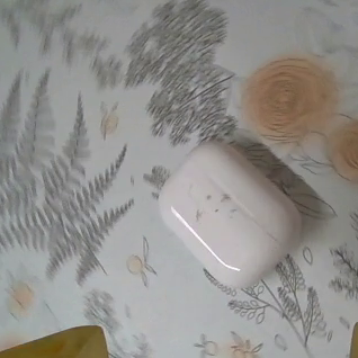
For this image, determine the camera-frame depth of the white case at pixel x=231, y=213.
17.5 centimeters
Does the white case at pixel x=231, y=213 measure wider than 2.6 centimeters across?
yes
